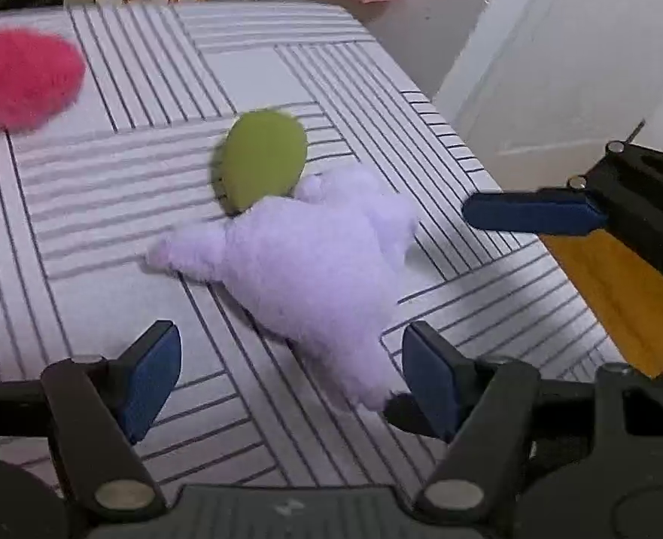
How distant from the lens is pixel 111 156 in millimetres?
256

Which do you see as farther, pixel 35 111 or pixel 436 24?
pixel 436 24

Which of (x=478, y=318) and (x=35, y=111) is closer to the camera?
(x=35, y=111)

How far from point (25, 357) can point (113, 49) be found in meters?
0.20

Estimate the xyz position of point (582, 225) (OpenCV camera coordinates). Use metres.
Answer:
(0.097, -0.015, 0.202)

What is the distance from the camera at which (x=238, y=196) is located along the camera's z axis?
0.830 ft

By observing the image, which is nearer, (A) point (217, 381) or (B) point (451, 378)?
(B) point (451, 378)

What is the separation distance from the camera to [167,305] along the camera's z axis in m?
0.23

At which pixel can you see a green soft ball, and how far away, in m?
(265, 162), 0.252 m

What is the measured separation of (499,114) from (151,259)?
0.92m

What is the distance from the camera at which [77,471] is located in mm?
64

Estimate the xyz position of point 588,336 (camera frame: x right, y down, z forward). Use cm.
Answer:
(15.2, 4.3, 30.7)

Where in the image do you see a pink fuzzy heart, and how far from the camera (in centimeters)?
(22,85), 22.3 centimeters

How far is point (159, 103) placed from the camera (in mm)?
288

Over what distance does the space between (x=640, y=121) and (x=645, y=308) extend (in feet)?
1.76

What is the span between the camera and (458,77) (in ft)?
2.78

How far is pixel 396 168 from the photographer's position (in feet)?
1.07

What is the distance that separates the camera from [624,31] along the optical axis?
0.96 m

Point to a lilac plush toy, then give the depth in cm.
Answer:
(317,264), 22.0 cm

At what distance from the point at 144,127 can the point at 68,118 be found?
0.04 meters
